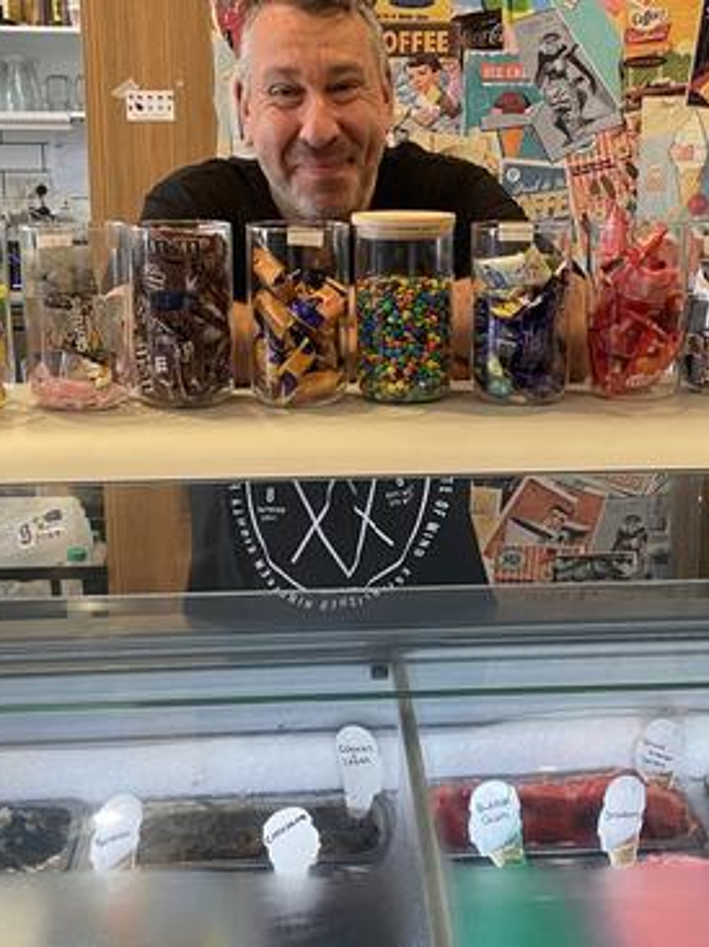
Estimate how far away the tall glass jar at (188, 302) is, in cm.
118.9
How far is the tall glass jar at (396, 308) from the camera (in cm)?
120.8
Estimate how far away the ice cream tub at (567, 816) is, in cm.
121.1
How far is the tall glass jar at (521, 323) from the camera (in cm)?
119.7
